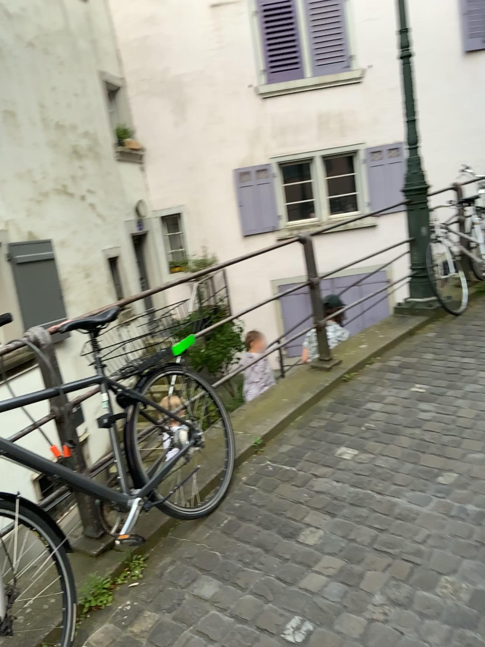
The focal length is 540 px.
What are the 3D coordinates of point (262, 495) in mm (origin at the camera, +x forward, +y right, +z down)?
(2500, 89, 802)

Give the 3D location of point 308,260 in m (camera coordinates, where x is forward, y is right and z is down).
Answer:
(3.64, 0.43, -0.41)

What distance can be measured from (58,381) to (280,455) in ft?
4.11

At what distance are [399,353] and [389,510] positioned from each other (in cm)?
180

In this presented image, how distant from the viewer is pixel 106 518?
227cm

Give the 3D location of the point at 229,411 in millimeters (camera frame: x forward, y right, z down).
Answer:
(3281, -82, 547)

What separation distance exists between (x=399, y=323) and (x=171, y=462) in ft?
8.93

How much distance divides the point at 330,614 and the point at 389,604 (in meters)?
0.20

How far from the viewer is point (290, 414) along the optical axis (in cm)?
322

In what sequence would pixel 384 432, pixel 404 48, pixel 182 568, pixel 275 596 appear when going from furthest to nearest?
pixel 404 48 → pixel 384 432 → pixel 182 568 → pixel 275 596

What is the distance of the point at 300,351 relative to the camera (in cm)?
436

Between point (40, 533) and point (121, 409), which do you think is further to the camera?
point (121, 409)

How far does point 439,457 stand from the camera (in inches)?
102

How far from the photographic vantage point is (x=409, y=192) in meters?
4.47

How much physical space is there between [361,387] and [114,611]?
6.73 ft

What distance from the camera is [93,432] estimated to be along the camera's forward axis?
2.27 m

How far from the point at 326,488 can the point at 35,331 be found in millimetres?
1444

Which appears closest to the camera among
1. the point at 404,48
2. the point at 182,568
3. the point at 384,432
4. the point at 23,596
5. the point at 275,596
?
the point at 23,596

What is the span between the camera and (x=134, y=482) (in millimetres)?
2236

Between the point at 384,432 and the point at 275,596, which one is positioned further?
the point at 384,432

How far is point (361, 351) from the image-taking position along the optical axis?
3980mm

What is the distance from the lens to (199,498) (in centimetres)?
251
